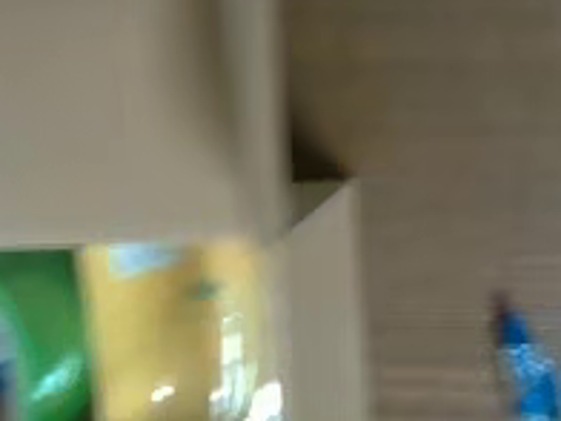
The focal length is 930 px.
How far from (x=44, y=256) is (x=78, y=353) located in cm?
3.2

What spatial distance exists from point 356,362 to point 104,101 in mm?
130

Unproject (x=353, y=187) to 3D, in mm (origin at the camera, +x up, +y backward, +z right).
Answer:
(8, -307, 25)

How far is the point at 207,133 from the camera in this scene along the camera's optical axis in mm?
207

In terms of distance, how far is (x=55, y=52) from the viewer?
0.214m

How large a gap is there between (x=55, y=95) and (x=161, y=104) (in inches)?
0.95

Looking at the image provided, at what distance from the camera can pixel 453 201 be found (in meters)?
0.299

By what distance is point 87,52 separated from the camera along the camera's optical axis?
21.2 cm

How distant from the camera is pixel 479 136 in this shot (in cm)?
29.3

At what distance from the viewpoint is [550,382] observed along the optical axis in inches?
11.69

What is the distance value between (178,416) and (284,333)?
0.119 meters

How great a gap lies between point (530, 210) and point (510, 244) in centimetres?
1.3

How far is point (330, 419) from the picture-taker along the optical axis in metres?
0.261

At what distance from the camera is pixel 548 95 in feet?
0.936

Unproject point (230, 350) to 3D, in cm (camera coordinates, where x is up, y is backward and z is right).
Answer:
(-4.5, -31.1, -1.4)

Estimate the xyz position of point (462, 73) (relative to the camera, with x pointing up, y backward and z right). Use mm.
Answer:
(44, -291, 58)

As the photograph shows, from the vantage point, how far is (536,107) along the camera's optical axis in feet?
0.941
